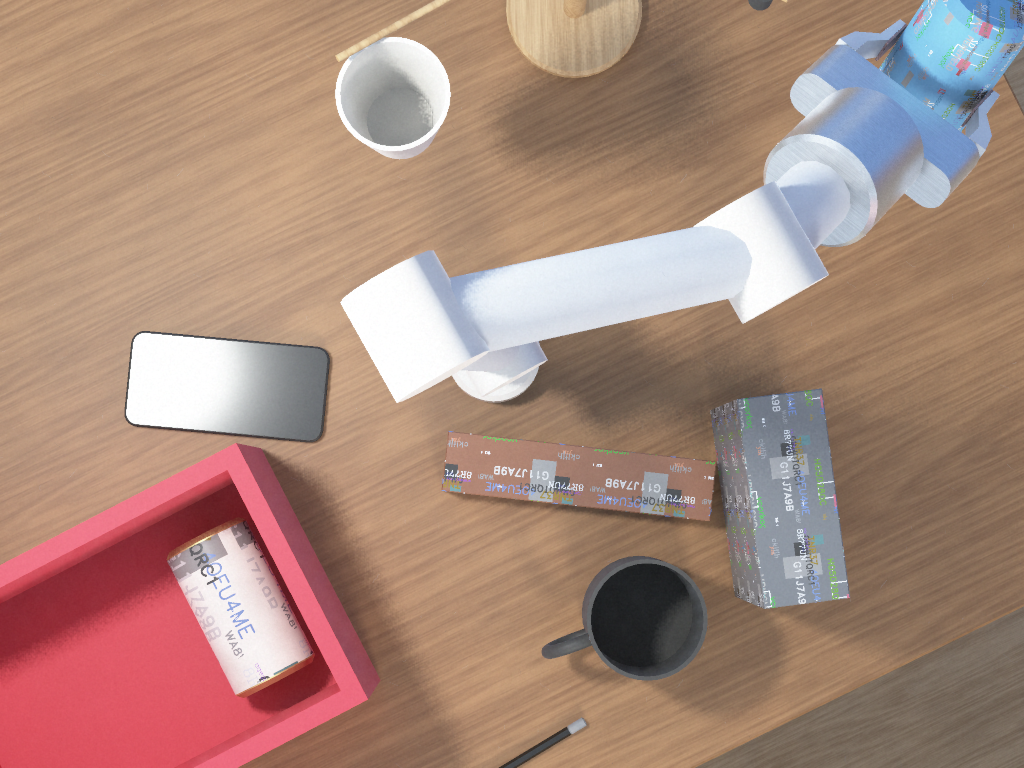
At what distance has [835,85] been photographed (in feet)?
4.406

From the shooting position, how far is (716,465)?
1.776m

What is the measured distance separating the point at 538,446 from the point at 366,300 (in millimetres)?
597

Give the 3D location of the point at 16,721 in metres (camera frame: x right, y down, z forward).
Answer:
(-0.378, 0.257, 1.761)

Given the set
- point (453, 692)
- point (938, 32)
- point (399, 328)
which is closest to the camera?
point (399, 328)

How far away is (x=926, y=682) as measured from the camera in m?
2.461

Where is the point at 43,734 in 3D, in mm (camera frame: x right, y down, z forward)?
(-357, 267, 1761)

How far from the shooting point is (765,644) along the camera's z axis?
5.807 ft

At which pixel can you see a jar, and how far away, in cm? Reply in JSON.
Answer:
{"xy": [956, 53], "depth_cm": 137.2}

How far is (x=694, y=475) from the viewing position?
173.5 cm

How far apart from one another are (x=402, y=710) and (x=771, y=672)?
0.284 m

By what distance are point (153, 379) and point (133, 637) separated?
0.649 feet

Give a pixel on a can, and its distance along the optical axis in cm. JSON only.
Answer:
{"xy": [240, 607], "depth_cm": 170.1}

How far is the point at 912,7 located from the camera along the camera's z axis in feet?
5.889

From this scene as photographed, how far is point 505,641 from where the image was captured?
176.9cm

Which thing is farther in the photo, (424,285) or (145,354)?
(145,354)

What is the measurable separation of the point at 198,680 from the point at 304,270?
32.4 cm

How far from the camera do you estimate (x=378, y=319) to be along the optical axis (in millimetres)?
1151

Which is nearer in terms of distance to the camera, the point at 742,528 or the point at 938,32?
the point at 938,32
